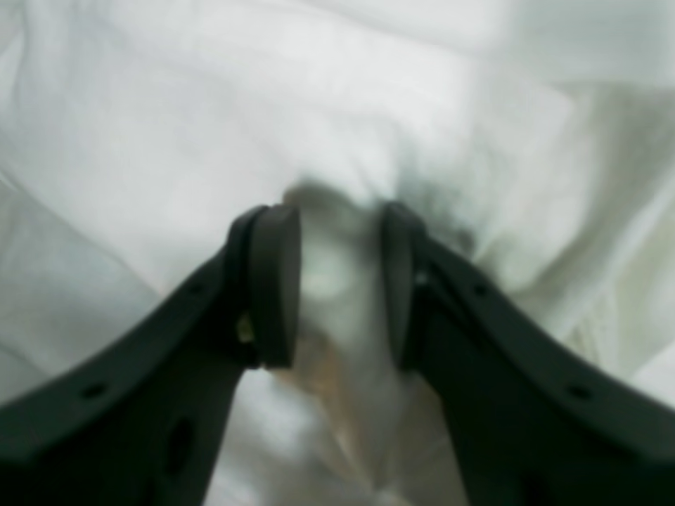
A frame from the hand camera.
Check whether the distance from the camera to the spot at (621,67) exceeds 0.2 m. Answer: nope
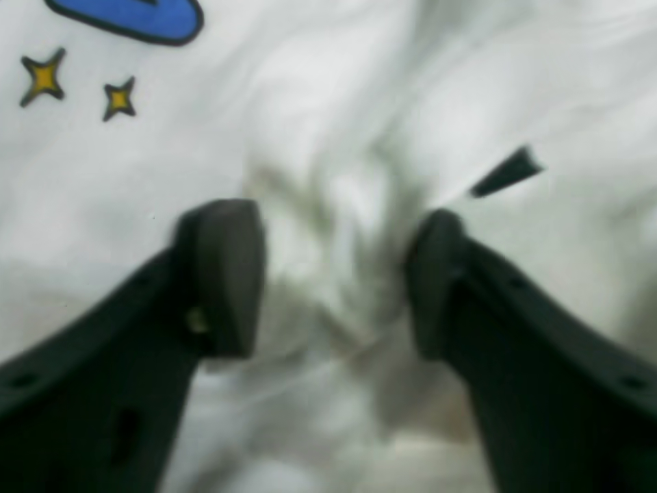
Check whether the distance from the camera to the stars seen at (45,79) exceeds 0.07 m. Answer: yep
